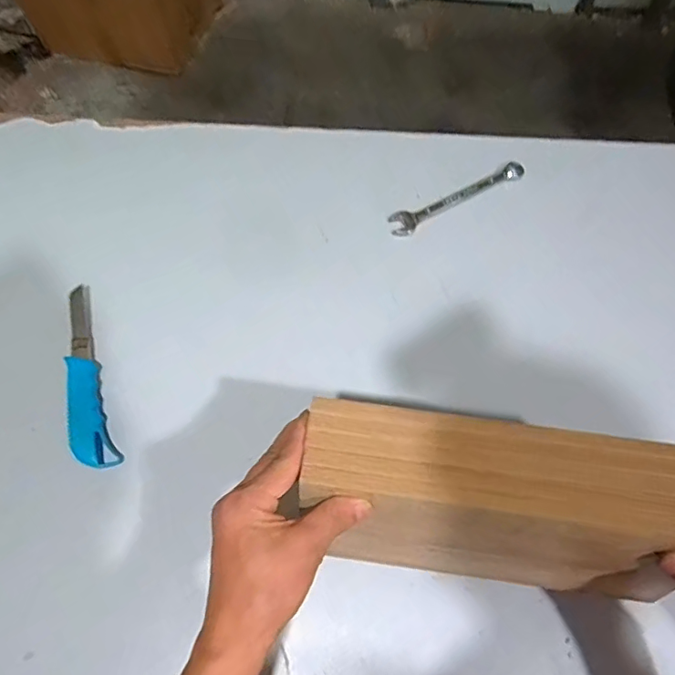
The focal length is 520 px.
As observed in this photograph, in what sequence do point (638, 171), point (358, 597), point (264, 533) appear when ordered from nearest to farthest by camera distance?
point (264, 533) → point (358, 597) → point (638, 171)

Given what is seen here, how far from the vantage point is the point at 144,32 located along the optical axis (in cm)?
199.0

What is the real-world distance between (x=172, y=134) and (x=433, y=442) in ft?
1.89

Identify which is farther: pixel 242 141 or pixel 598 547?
pixel 242 141

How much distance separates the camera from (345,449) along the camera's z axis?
0.37 metres

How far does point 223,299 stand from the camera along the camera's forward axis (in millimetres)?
634

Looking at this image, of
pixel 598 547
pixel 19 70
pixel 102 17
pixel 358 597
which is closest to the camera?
pixel 598 547

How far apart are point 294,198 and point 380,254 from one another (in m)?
0.14

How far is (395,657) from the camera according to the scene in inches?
18.23

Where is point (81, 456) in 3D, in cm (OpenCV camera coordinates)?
(-25.8, 12.0, 52.3)

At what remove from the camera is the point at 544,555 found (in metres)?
0.40

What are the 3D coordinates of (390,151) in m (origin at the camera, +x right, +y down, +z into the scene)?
(0.070, -0.245, 0.685)

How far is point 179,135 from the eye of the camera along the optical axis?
71.1 centimetres

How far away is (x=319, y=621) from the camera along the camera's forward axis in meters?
0.47

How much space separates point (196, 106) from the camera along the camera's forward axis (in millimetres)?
2195

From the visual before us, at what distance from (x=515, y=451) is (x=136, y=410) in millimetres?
392

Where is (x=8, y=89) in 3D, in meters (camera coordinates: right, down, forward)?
(-1.321, -0.995, 2.085)

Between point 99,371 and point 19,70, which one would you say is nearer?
point 99,371

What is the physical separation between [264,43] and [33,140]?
1964 millimetres

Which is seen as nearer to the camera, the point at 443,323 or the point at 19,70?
the point at 443,323

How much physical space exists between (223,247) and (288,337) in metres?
0.15

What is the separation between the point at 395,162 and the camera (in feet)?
2.23

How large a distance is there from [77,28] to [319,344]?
2.09m
